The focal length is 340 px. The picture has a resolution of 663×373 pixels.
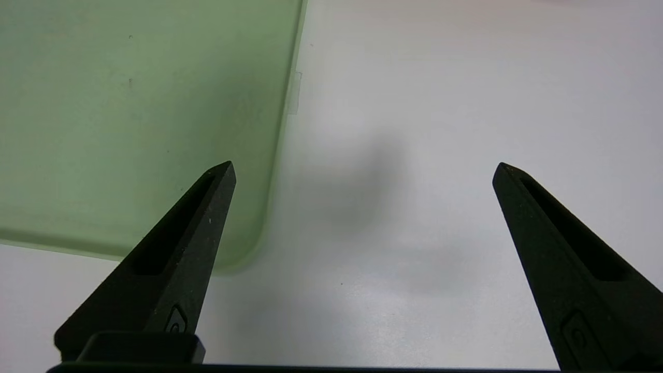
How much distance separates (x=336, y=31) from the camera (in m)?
0.244

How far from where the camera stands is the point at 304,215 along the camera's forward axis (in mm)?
221

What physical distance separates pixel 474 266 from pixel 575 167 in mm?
103

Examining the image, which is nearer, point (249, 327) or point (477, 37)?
point (249, 327)

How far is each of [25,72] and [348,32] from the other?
0.727 ft

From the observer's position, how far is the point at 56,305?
204 millimetres

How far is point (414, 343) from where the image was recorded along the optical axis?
0.212 metres

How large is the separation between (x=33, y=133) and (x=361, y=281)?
0.770ft

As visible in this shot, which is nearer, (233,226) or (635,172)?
(233,226)

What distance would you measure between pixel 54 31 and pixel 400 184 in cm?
26.0

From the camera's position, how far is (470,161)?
233 mm

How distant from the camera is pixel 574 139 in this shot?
0.240 m

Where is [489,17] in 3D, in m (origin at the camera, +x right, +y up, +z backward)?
(0.118, 0.131, -0.253)

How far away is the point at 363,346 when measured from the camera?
8.26 inches

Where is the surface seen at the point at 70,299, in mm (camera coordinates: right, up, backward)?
(-162, -67, -205)

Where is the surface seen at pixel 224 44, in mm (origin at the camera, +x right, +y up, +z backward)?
(-78, 103, -236)

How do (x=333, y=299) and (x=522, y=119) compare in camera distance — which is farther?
(x=522, y=119)

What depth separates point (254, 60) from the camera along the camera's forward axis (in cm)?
23.5

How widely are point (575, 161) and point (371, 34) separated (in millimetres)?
172

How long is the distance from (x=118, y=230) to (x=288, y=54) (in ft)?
0.533

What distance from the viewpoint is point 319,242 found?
219 millimetres
